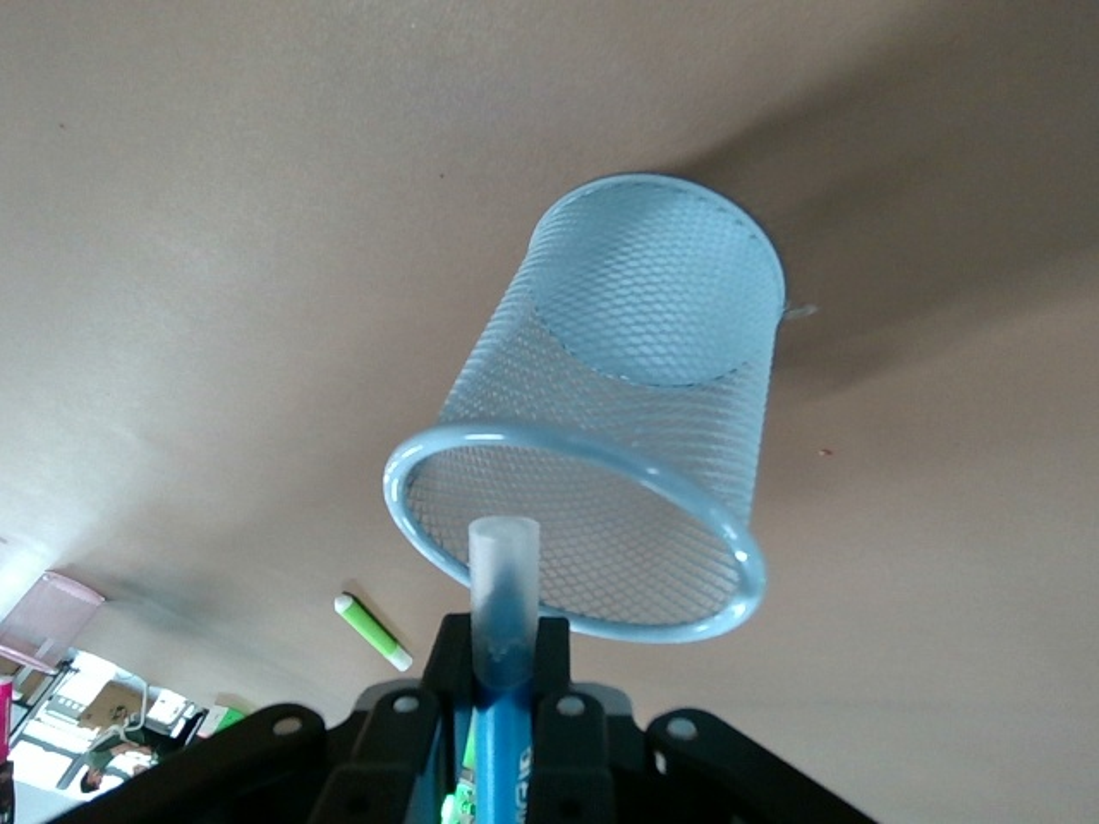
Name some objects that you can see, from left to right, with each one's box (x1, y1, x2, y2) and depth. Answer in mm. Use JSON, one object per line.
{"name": "green marker", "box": [335, 592, 412, 671], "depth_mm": 540}
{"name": "blue mesh pen holder", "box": [385, 175, 785, 642], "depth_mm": 132}

